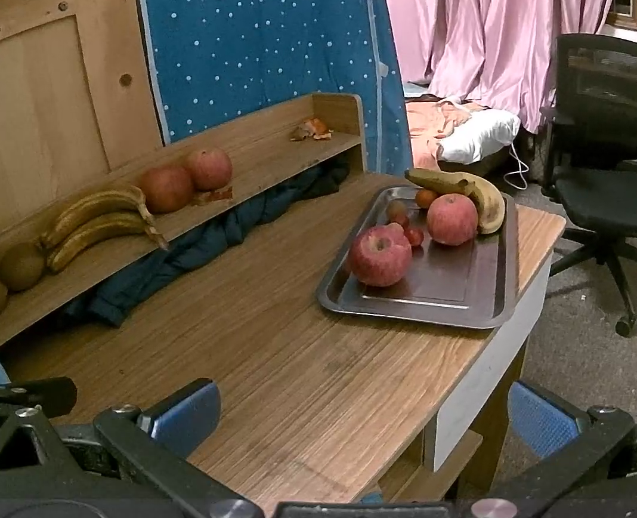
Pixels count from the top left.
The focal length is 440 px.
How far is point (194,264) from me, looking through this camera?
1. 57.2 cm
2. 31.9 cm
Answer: 1. 57.2 cm
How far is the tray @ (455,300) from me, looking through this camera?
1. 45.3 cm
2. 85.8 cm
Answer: 1. 45.3 cm
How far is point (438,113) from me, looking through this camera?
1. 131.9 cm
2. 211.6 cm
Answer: 2. 211.6 cm
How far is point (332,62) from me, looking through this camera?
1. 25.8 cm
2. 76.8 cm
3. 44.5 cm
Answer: 2. 76.8 cm
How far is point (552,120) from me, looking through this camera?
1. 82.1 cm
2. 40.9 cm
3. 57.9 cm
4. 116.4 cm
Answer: 4. 116.4 cm
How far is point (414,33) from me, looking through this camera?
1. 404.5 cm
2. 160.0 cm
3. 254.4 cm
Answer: 3. 254.4 cm
